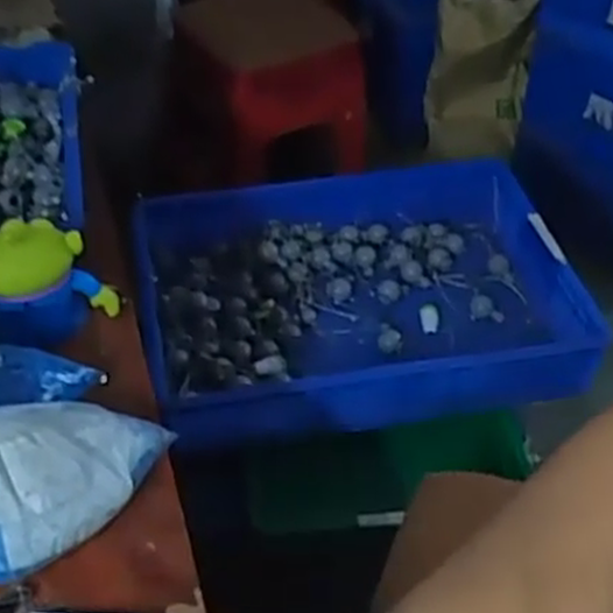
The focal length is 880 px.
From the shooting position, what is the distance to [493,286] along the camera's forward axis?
145.5 centimetres

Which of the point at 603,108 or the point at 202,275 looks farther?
the point at 603,108

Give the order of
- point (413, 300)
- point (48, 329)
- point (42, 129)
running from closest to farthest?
point (48, 329), point (42, 129), point (413, 300)

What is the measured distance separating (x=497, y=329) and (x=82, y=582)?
833 mm

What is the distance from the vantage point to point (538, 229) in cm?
143.3

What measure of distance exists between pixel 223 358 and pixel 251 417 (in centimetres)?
16.9

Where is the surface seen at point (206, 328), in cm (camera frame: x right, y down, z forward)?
(-15.5, 3.3, 137.1)

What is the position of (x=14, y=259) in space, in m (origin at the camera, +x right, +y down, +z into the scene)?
(-0.275, -0.044, 0.823)

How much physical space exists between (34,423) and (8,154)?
54.8 cm

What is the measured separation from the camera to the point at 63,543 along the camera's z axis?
0.70 metres

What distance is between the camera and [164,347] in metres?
1.33

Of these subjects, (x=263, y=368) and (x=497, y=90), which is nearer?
(x=263, y=368)

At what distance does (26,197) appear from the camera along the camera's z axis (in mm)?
1057

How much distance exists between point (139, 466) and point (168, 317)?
24.23 inches

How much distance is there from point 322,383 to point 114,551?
1.616ft

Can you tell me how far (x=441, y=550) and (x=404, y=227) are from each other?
71.3cm

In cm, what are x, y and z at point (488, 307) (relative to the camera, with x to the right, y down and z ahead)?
(28.9, 0.0, 141.8)

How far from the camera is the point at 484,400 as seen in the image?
1255 millimetres

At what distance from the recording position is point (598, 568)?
30.7cm

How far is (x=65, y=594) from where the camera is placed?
0.70 metres

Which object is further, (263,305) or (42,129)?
(263,305)

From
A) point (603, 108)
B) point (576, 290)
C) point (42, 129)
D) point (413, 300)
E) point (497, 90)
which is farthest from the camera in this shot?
point (497, 90)

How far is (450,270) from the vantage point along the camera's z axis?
1.49m
